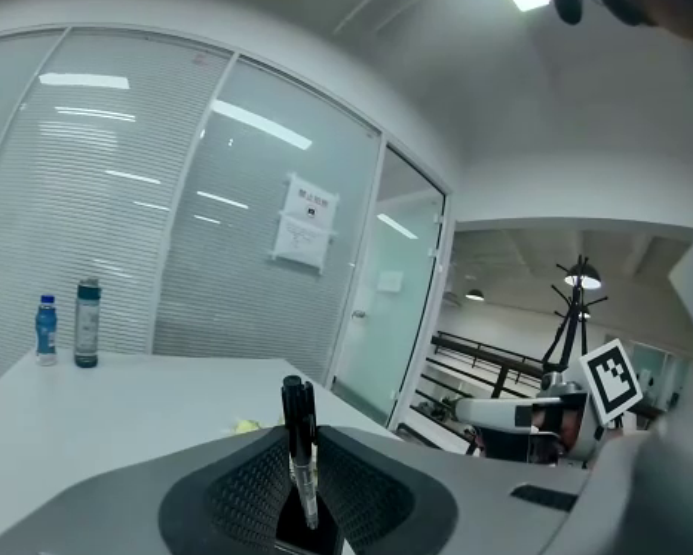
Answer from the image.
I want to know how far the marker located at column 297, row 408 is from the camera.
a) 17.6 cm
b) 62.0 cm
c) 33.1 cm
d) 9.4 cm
d)
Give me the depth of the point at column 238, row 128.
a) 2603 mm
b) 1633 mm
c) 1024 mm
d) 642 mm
c)
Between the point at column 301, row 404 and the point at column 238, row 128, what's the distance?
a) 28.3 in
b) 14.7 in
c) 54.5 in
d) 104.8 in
c)
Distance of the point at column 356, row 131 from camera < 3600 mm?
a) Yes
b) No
a)
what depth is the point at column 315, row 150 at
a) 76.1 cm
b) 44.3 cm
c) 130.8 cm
c)
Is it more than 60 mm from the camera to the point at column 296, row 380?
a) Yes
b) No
a)
